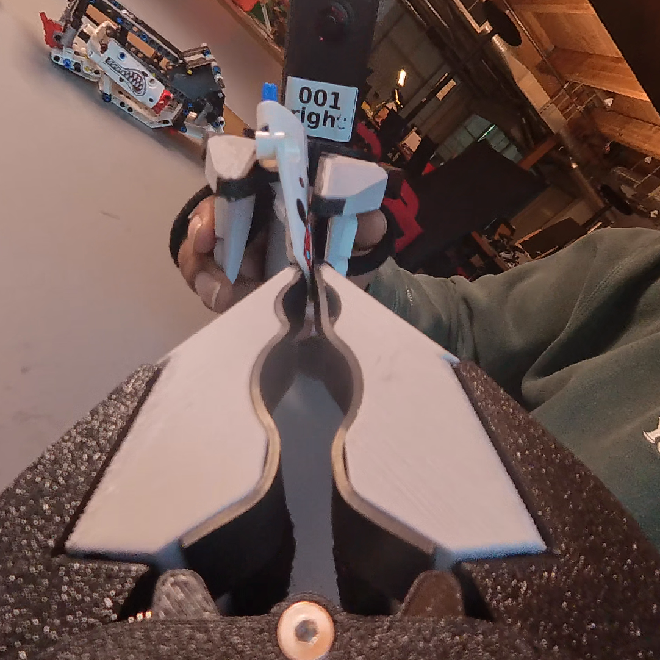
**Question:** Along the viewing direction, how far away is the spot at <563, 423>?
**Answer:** 32 cm.

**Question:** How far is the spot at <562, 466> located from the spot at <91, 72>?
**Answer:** 50 cm.

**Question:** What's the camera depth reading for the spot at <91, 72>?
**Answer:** 43 cm.

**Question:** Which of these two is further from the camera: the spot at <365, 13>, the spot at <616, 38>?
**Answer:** The spot at <616, 38>.

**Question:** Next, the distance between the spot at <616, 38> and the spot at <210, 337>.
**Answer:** 512 cm.

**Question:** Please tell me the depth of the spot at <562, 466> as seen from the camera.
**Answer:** 8 cm.

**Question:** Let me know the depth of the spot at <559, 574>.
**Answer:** 6 cm.

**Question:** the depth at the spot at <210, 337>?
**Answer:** 10 cm.

